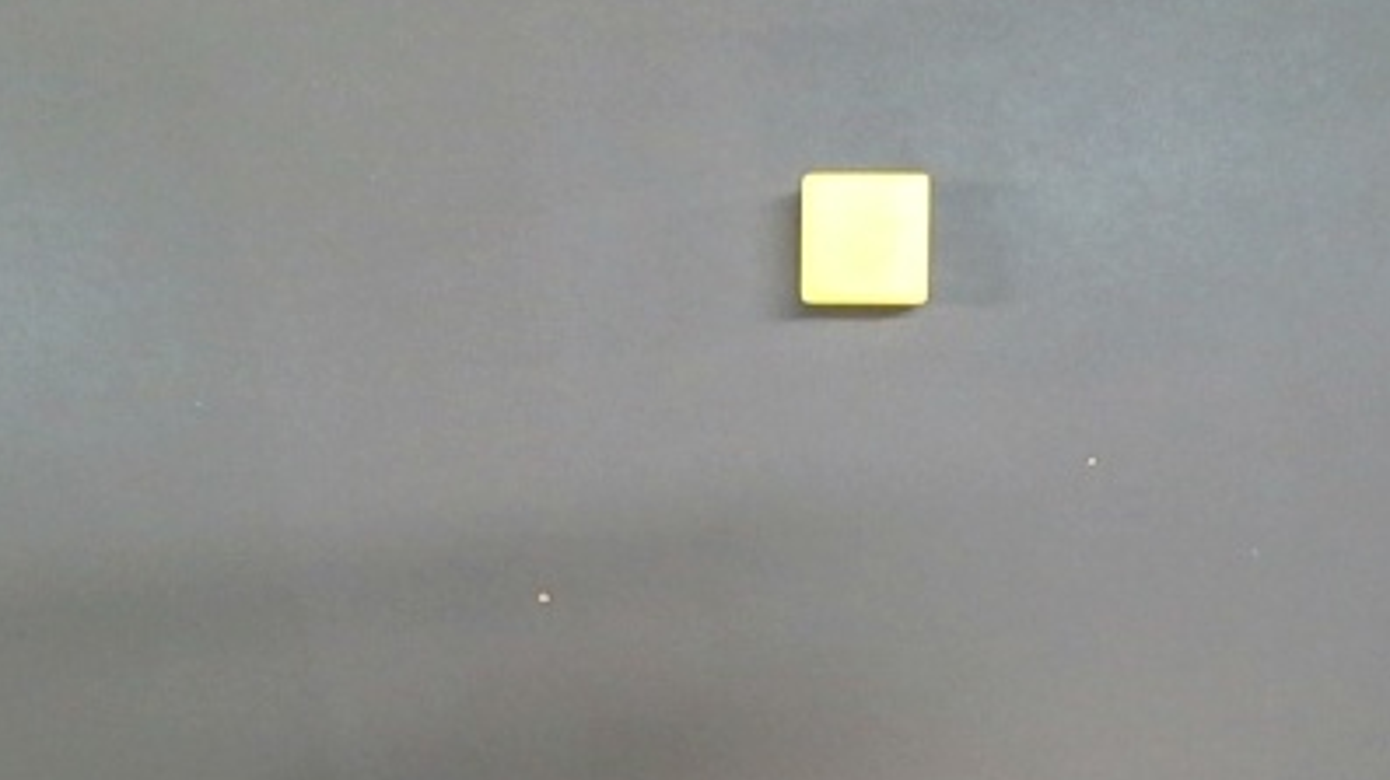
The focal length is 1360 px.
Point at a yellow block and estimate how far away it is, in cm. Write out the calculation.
Position in the image: (863, 260)
Edges: (866, 173), (866, 306)
Apparent span = 306 - 173 = 133 px
True span: about 5.1 cm
Depth = focal length * true span / apparent span = 1360 * 5.1 / 133 = 52.2 cm
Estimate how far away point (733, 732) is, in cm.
61.0
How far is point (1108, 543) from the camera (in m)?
0.591
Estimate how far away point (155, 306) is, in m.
0.583
